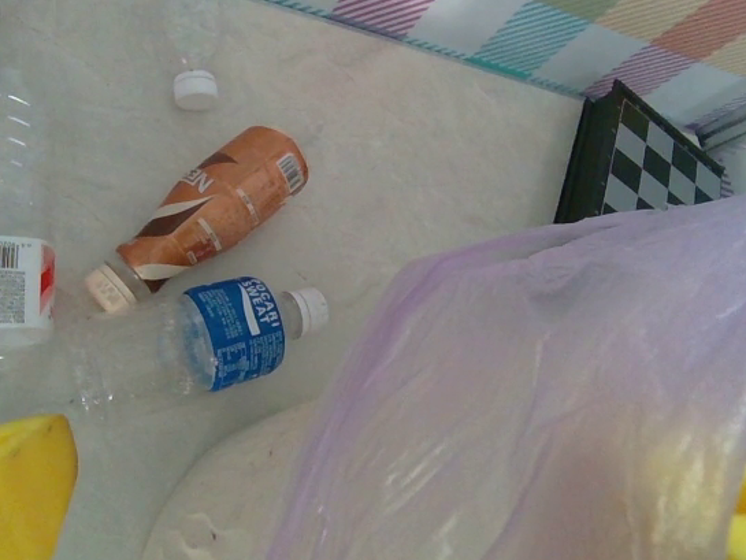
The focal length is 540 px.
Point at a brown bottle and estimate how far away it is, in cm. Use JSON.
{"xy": [249, 177], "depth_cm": 34.9}
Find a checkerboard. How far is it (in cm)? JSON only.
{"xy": [633, 162], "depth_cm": 56.7}
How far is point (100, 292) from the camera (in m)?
0.321
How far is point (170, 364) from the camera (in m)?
0.346
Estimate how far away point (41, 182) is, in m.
0.355
